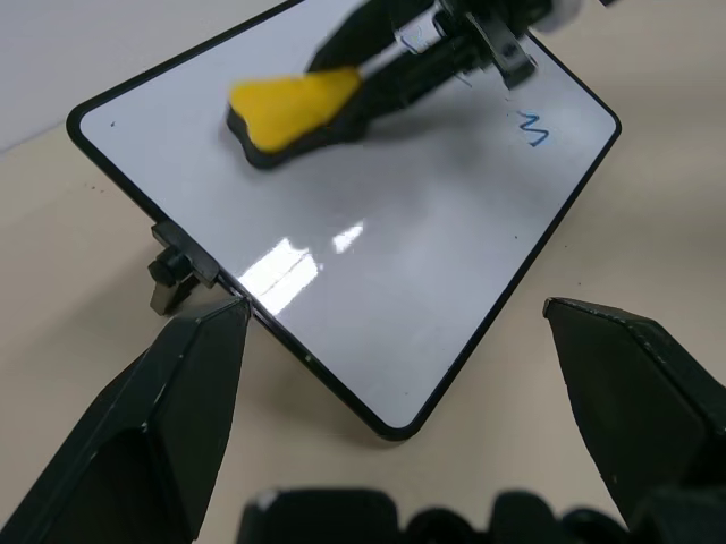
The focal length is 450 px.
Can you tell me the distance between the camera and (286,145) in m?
0.20

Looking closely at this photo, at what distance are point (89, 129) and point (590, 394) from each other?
0.652 ft

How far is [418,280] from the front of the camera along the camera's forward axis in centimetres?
21.3

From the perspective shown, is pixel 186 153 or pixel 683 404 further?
pixel 186 153

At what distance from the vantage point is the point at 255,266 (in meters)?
0.18

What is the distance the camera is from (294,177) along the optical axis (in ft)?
0.68

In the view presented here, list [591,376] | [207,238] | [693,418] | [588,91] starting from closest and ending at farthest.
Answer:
[693,418] < [591,376] < [207,238] < [588,91]

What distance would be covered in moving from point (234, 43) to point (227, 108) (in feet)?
0.13

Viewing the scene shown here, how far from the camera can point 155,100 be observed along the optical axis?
0.631ft

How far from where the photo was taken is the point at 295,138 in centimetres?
20.7

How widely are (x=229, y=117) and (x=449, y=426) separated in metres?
0.17

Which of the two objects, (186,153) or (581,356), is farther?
(186,153)

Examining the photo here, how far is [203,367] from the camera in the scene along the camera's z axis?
7.4 centimetres

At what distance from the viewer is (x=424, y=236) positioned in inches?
8.78

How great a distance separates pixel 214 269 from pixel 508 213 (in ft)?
0.53

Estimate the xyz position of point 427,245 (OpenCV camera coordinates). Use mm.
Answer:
(32, -16, 222)

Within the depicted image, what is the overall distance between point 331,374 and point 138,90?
148 millimetres

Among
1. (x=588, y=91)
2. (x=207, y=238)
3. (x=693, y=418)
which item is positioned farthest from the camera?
(x=588, y=91)

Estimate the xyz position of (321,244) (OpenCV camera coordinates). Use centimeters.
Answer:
(-1.8, -1.5, 20.1)

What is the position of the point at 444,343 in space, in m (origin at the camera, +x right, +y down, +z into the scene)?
(0.038, 0.031, 0.205)

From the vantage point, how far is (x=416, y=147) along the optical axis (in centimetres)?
23.7

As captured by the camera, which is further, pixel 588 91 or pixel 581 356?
pixel 588 91

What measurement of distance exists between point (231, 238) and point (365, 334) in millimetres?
70
